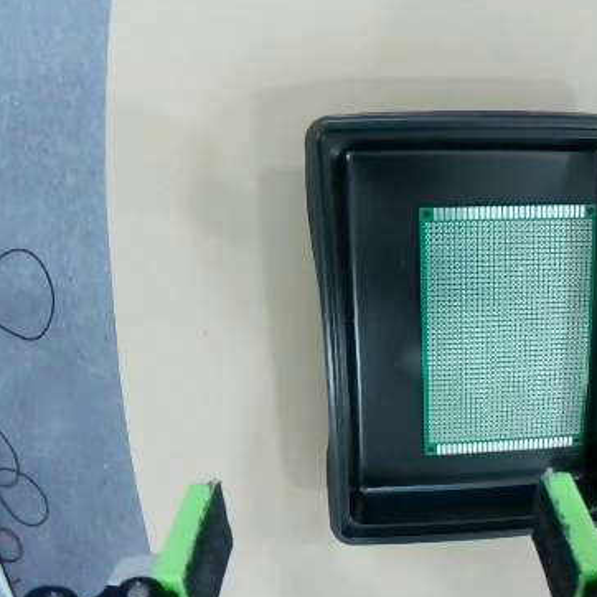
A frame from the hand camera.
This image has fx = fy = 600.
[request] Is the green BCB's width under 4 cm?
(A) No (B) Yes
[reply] (A) No
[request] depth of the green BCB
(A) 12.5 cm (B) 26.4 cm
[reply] (B) 26.4 cm
